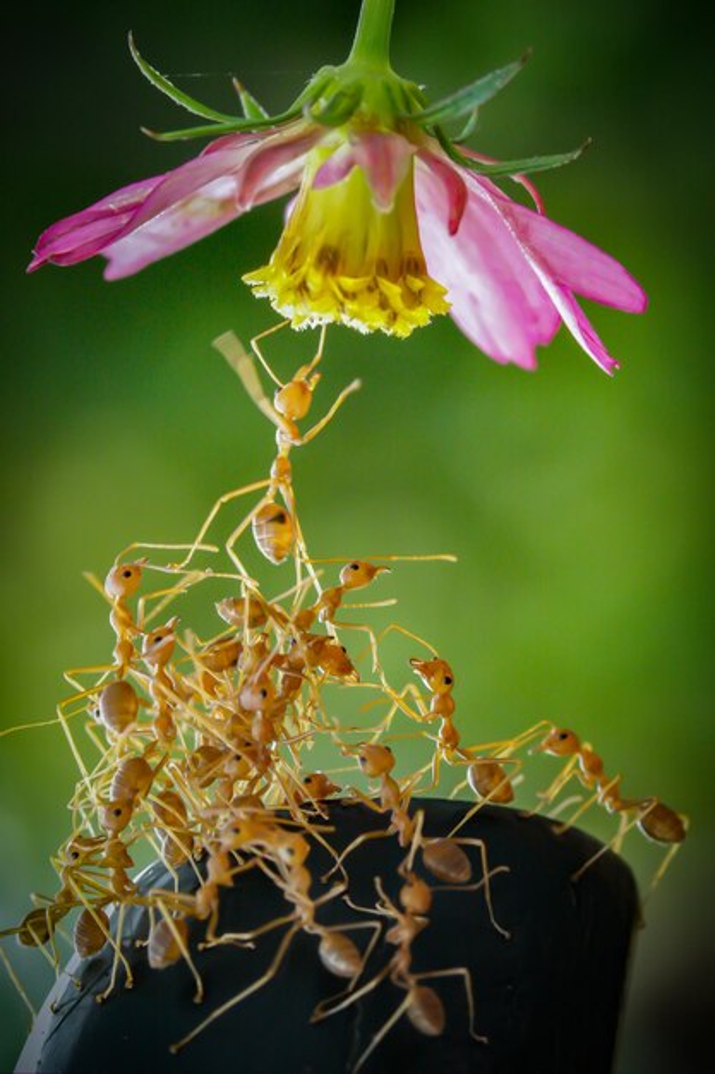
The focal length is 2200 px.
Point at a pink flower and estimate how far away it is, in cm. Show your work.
Position in the image: (369, 223)
Opposite edges: (55, 223), (642, 290)
Apparent size = sqrt((642 - 55)**2 + (290 - 223)**2) = 591 px
Actual size ~ 2.9 cm
Distance = focal length * actual size / apparent size = 2200 * 2.9 / 591 = 10.8 cm
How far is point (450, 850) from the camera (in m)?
0.10
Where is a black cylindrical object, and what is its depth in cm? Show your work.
Position in the image: (273, 1026)
Opposite edges: (36, 1026), (633, 923)
Apparent size = sqrt((633 - 36)**2 + (1026 - 923)**2) = 606 px
Actual size ~ 2.7 cm
Distance = focal length * actual size / apparent size = 2200 * 2.7 / 606 = 9.8 cm
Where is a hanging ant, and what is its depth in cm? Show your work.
Position in the image: (280, 482)
Opposite edges: (249, 582), (280, 325)
Apparent size = sqrt((280 - 249)**2 + (582 - 325)**2) = 259 px
Actual size ~ 1.2 cm
Distance = focal length * actual size / apparent size = 2200 * 1.2 / 259 = 10.2 cm
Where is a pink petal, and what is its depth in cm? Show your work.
Position in the image: (179, 205)
Opposite edges: (31, 266), (316, 136)
Apparent size = sqrt((316 - 31)**2 + (266 - 136)**2) = 313 px
Actual size ~ 1.5 cm
Distance = focal length * actual size / apparent size = 2200 * 1.5 / 313 = 10.5 cm
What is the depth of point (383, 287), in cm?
10.9
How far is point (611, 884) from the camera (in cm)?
10.6
